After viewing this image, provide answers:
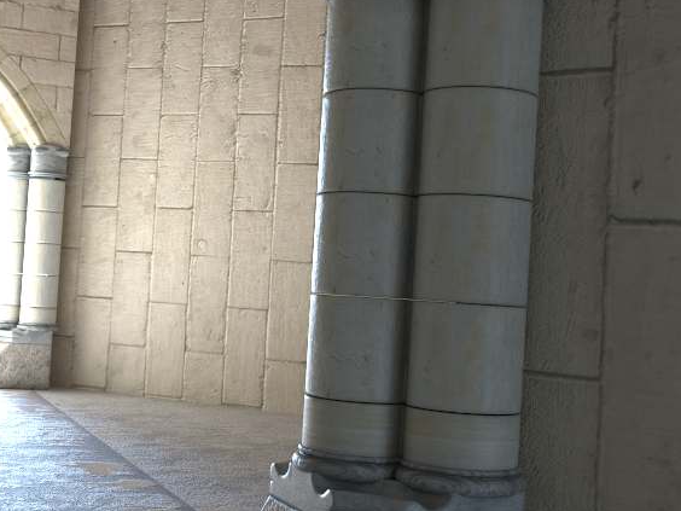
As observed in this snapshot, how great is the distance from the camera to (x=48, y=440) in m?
5.27

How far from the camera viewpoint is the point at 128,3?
7824 mm

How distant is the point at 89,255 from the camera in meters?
7.81

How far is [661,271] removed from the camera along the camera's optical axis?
231 centimetres

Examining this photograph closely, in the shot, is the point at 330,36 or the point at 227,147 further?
the point at 227,147

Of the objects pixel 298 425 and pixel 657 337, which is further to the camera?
pixel 298 425

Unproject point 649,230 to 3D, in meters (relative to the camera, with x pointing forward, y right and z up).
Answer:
(2.33, 0.65, 0.05)

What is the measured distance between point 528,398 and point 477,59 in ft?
2.52

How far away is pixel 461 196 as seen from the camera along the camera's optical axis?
2.31 m

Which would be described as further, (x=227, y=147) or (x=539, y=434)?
(x=227, y=147)

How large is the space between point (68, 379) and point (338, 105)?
590cm

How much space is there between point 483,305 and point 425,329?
0.13 m

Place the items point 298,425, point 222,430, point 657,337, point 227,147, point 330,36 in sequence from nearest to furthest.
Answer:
1. point 657,337
2. point 330,36
3. point 222,430
4. point 298,425
5. point 227,147

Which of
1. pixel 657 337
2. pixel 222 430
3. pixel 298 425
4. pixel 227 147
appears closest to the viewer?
pixel 657 337

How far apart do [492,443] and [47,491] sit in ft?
7.59

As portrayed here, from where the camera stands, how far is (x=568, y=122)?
245 cm

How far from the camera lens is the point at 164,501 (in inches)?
158

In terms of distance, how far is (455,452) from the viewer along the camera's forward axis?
89.9 inches

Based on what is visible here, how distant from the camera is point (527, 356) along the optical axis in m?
2.47

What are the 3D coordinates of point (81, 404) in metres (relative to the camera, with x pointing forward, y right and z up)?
(6.88, -1.69, -0.97)

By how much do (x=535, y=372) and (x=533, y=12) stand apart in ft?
2.62

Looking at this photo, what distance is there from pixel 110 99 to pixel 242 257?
1.61 meters

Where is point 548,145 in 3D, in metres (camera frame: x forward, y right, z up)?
(2.48, 0.47, 0.25)
